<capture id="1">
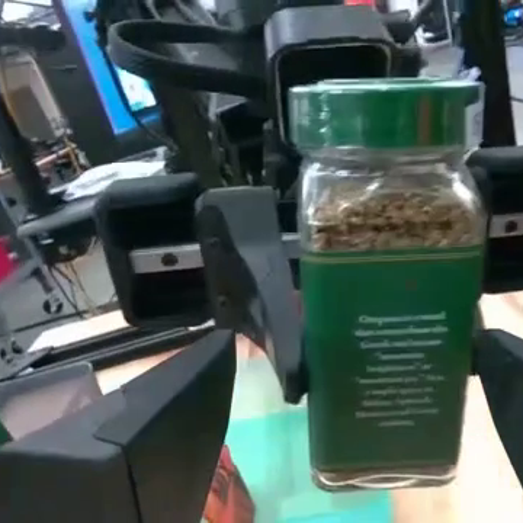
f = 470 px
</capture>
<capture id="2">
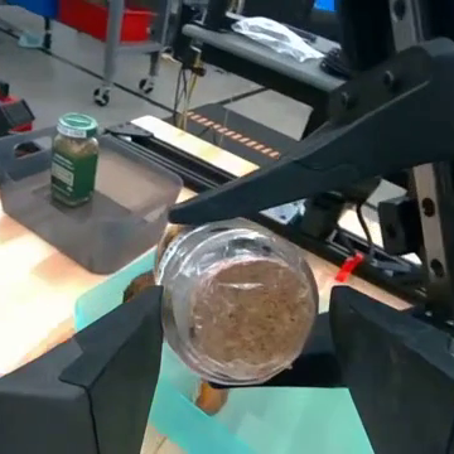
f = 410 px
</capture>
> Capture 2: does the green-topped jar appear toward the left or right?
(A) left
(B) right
A
